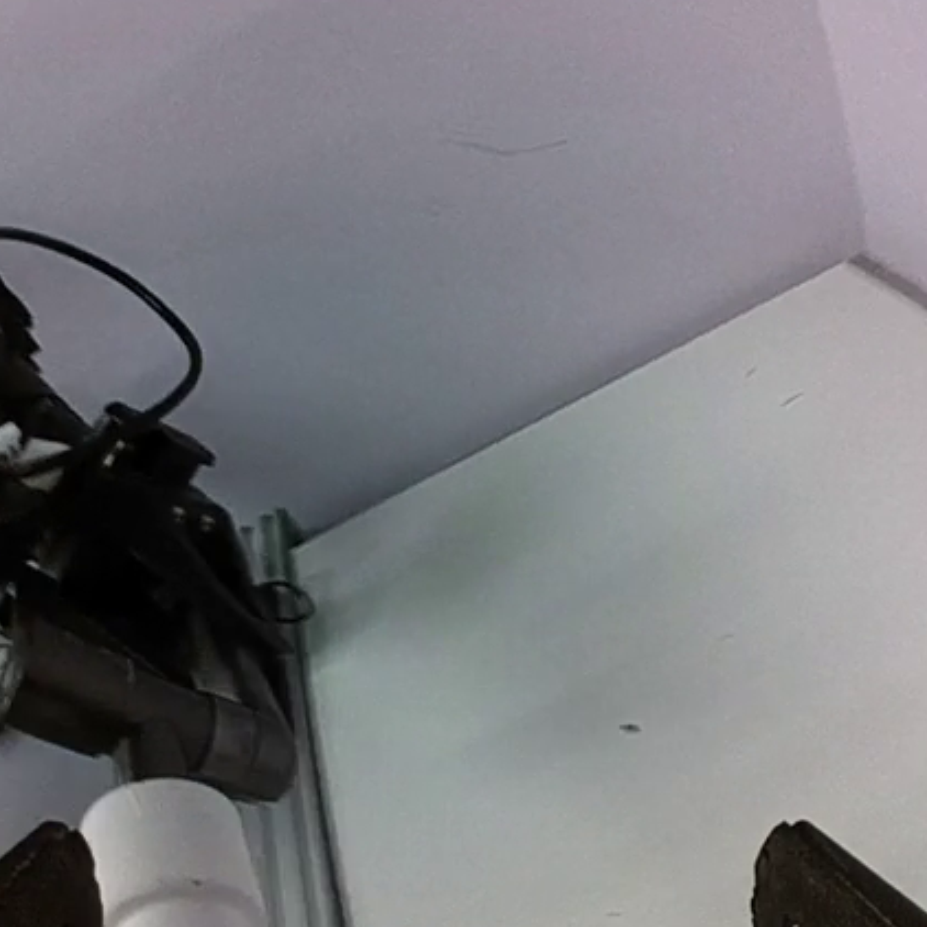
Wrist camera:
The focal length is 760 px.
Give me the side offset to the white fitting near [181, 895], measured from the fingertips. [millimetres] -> 52 mm left
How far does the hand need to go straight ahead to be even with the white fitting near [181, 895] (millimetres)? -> 16 mm
